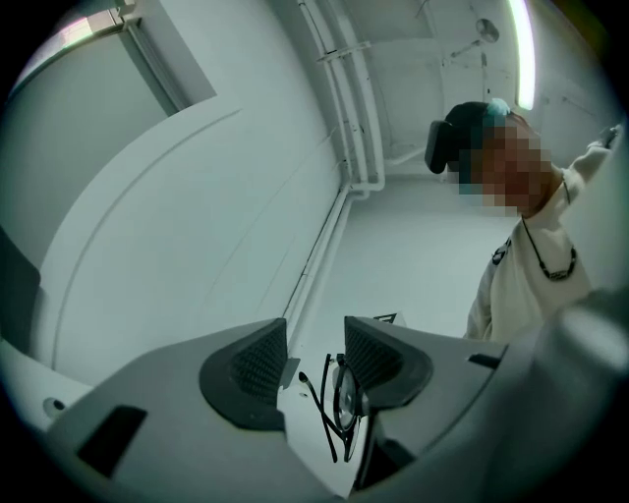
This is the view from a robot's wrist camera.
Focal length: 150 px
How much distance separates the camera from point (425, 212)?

about 145.0 cm

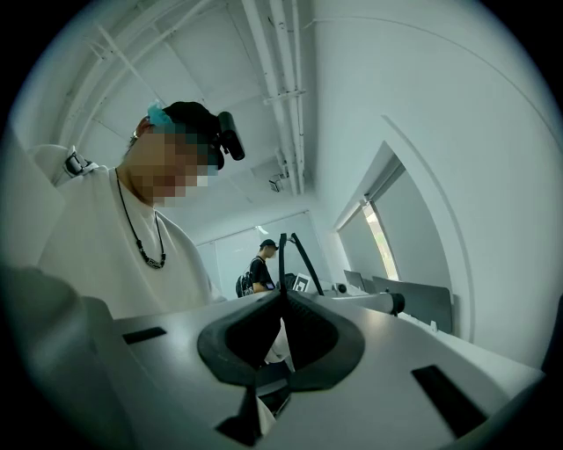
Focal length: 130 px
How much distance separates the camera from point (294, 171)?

about 206.3 cm

